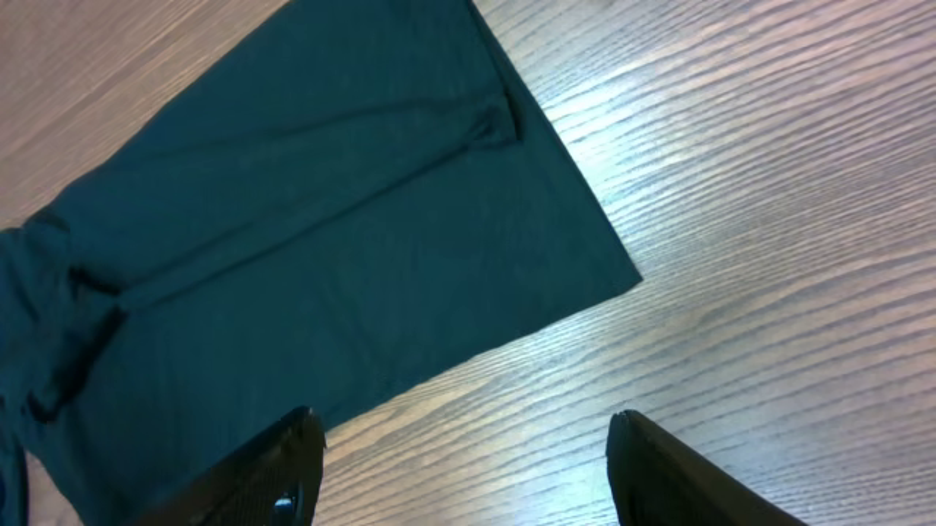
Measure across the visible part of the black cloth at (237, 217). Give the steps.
True span: about 31.6 cm
Edge pixels: (181, 94), (333, 424)
Span in the image = sqrt((333 - 181)^2 + (424 - 94)^2) = 363 px
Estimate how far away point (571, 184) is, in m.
0.32
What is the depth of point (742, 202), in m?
0.29
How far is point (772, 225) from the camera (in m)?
0.28
